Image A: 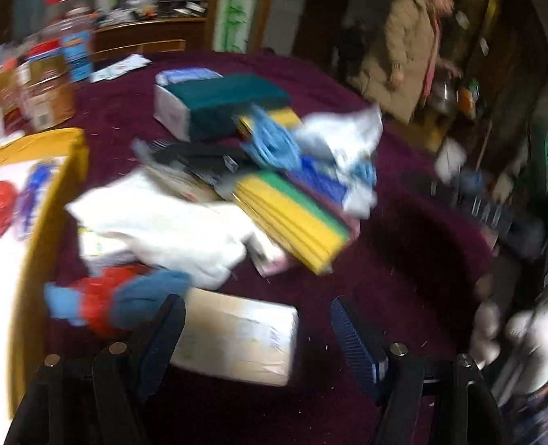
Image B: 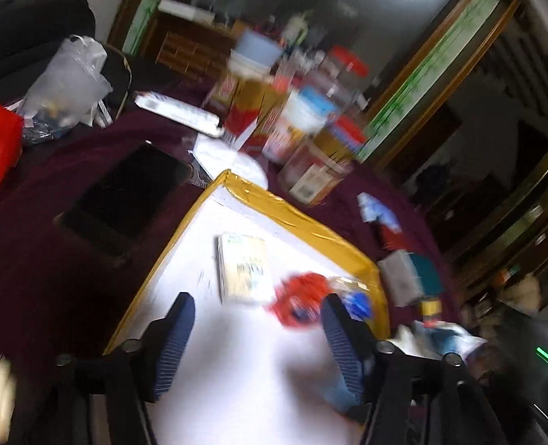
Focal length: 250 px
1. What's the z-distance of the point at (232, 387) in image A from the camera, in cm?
11.7
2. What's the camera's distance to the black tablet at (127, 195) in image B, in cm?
20.0
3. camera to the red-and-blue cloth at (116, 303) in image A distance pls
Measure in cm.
10.5
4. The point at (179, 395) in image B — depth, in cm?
12.6
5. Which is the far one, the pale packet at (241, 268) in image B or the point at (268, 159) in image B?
point at (268, 159) in image B
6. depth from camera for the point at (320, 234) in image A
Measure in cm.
14.7
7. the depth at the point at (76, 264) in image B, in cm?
13.9
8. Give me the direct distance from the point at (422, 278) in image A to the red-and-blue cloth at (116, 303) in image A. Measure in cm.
24.3
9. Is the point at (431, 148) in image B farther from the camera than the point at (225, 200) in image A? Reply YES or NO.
YES
